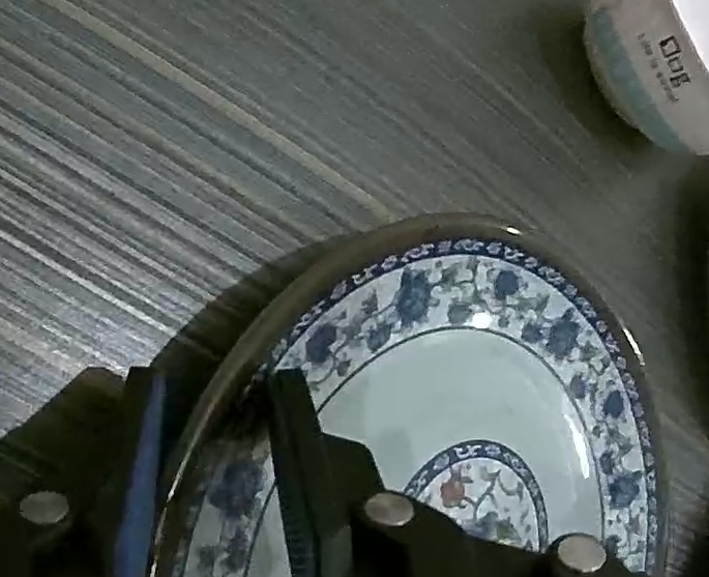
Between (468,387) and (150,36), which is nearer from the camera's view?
(150,36)

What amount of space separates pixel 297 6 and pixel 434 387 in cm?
11.6

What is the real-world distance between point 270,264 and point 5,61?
0.08m

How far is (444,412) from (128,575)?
0.11 meters

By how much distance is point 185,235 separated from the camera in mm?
145

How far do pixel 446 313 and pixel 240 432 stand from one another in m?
0.07

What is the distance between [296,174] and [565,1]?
0.19m

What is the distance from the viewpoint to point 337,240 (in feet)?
0.56

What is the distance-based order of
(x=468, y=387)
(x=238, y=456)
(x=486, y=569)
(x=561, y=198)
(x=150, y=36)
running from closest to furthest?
(x=486, y=569) < (x=238, y=456) < (x=150, y=36) < (x=468, y=387) < (x=561, y=198)

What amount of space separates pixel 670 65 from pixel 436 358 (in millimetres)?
148

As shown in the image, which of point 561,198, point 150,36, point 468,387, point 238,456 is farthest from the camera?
point 561,198

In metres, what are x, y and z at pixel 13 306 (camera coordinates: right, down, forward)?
(-0.070, 0.005, 0.120)

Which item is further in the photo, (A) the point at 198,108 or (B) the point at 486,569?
(A) the point at 198,108

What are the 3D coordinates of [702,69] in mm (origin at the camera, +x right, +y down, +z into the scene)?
(134, -74, 204)

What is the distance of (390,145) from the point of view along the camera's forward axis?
186 mm

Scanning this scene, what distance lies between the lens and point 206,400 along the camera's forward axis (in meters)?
0.12

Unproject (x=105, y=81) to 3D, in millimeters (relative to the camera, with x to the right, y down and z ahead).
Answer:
(-59, -50, 139)

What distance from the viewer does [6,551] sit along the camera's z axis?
6.7cm

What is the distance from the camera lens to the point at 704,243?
1.000 feet

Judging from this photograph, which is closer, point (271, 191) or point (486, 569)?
point (486, 569)

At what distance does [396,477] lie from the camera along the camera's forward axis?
160mm

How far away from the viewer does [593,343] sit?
0.657 ft

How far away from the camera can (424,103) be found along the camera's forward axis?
0.20 m
